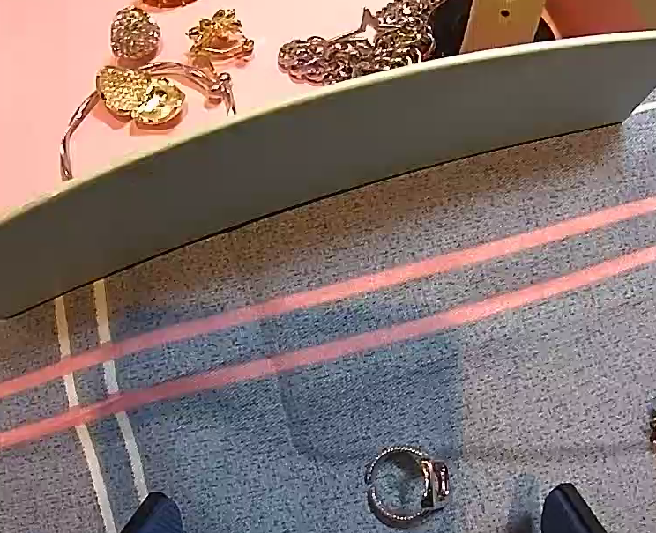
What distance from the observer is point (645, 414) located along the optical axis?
12.3cm

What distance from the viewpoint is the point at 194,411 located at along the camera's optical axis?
13.0 cm

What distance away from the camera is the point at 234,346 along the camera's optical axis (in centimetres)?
13.4

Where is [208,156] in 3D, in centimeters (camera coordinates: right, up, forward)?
(-2.3, 2.2, 10.3)

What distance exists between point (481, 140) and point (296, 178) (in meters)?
0.049

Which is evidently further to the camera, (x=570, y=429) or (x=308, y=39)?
(x=308, y=39)

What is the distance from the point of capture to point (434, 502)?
12.1 cm

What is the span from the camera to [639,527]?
0.373ft

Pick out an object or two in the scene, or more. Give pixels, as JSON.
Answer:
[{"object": "silver ring", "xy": [409, 484]}]

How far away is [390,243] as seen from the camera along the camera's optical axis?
0.139 meters

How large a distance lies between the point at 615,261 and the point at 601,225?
0.011 meters

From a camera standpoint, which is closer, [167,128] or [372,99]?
[372,99]

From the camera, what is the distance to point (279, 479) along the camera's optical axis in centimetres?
12.6

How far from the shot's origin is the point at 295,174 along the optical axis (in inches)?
4.87

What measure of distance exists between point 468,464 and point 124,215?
0.100 m

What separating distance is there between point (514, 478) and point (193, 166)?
104 millimetres

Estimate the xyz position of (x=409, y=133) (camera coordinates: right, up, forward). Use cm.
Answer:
(1.8, 3.1, 12.1)
